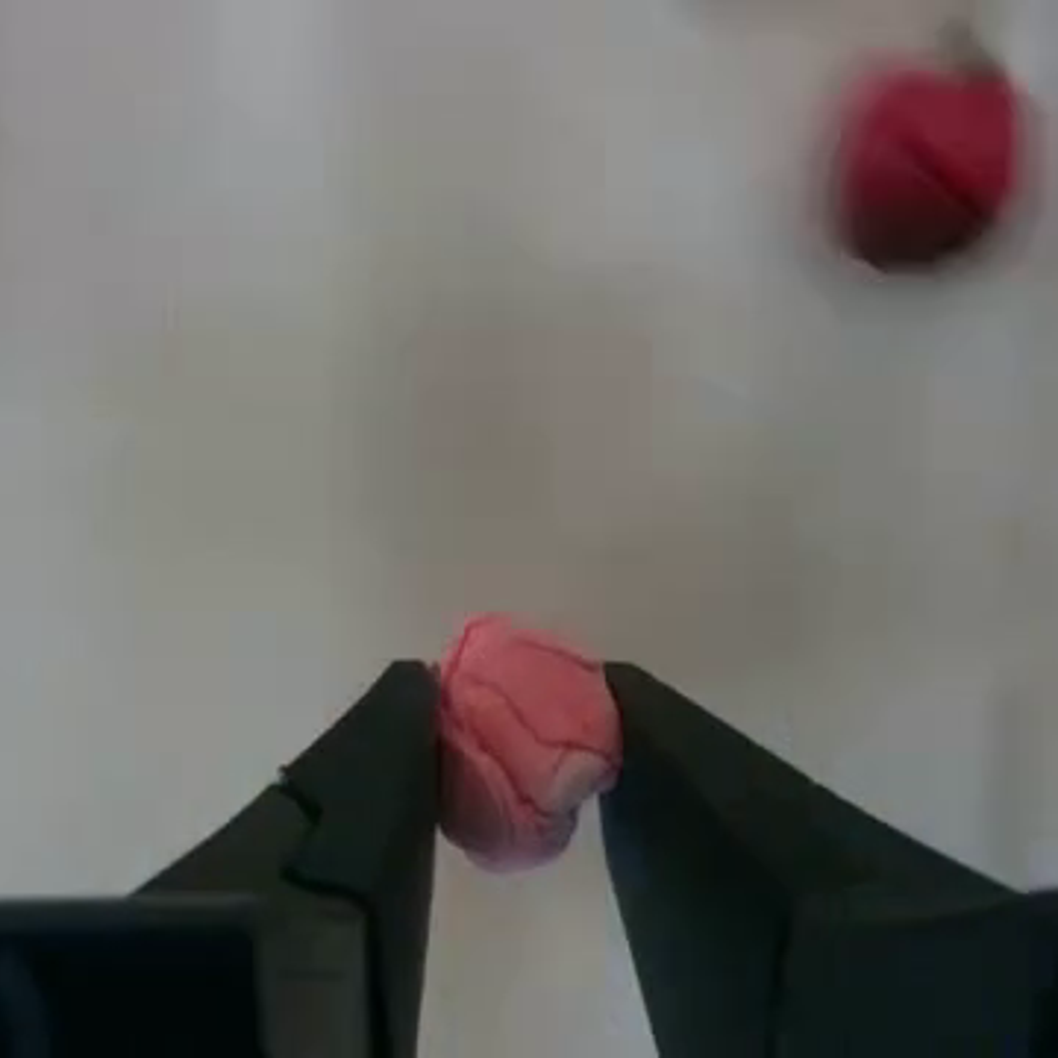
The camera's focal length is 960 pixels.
open gripper how much for the small red berry? Tell me briefly. Answer: 0.7 inches
Please report the distance between the lens and the small red berry. Tell me briefly. Answer: Roughly 3.8 inches.
